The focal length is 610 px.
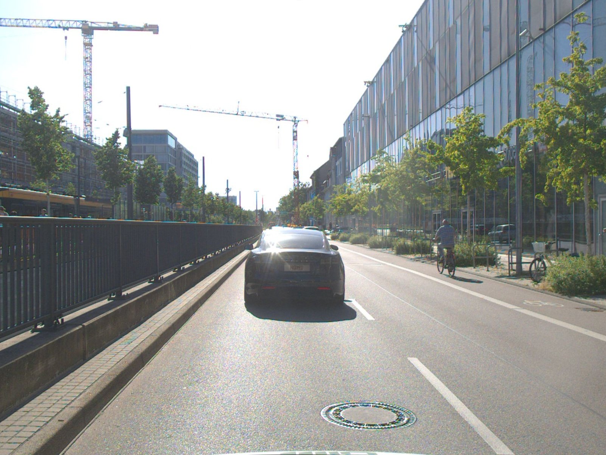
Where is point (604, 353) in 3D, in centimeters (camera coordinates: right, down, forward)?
(370, 147, 756)

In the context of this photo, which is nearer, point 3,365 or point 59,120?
point 3,365

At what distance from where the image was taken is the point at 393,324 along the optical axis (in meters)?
9.49

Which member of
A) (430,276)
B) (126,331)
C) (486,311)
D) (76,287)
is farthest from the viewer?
(430,276)

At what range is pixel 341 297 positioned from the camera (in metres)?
11.6

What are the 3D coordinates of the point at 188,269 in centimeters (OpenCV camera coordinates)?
(-243, 85, 1297)

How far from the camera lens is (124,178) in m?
34.0

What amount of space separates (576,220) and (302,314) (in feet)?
55.4

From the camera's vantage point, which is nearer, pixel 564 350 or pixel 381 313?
pixel 564 350

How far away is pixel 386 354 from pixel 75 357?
347 centimetres

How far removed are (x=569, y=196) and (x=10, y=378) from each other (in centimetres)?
1474

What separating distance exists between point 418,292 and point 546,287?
3.74 m

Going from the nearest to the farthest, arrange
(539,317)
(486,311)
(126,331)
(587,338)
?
(126,331) < (587,338) < (539,317) < (486,311)

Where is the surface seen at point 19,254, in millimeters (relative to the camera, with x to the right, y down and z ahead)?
(-2326, 212, 4998)

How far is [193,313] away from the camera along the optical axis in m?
10.2

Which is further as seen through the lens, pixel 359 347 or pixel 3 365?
pixel 359 347

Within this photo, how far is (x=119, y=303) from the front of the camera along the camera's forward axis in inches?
293

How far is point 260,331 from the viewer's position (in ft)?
28.5

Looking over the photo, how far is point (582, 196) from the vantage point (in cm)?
1596

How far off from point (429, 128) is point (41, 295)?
137 feet

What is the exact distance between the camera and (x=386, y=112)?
62317 millimetres

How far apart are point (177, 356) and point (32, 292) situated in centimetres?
207

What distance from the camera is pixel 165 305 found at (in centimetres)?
996
